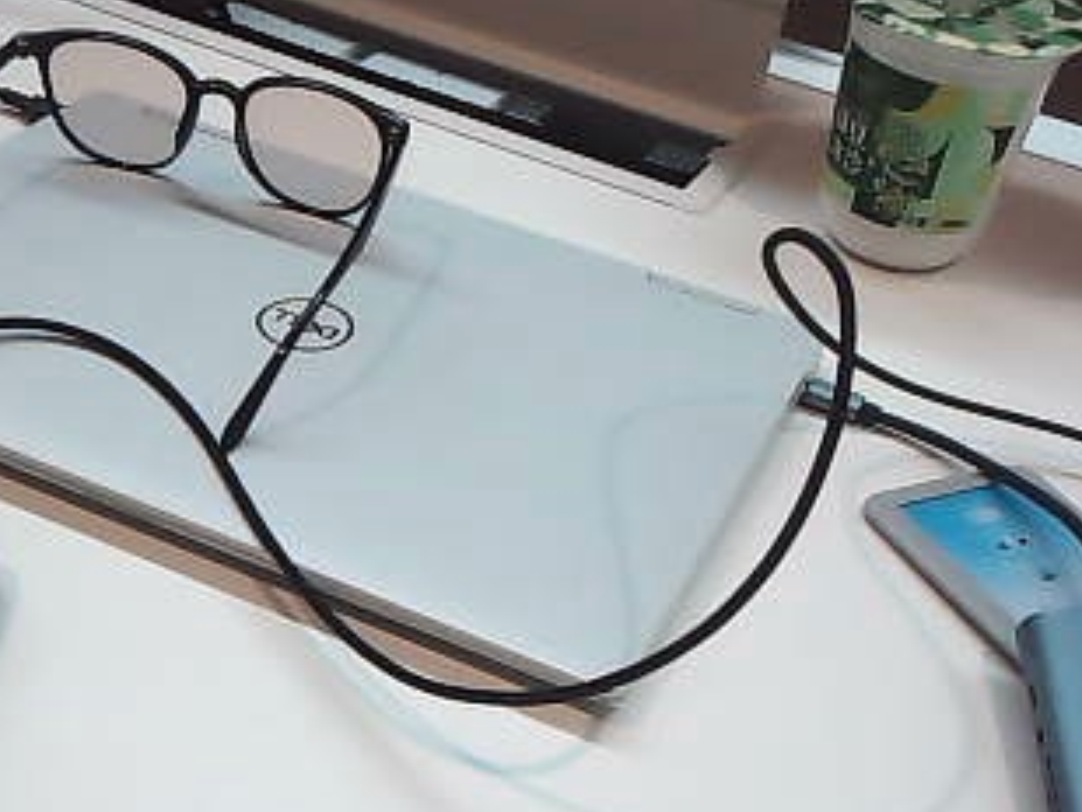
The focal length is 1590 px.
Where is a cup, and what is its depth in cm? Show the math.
Pixel: (943, 85)
Edge pixels: (940, 265), (965, 14)
Size in the image = √((965 − 940)² + (265 − 14)²) = 252 px
Real size ≈ 9.4 cm
Distance from the camera = focal length × real size / size in the image = 1590 × 9.4 / 252 = 59.3 cm
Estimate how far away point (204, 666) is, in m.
0.41
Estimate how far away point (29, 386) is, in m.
0.47
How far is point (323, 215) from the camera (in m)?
0.56
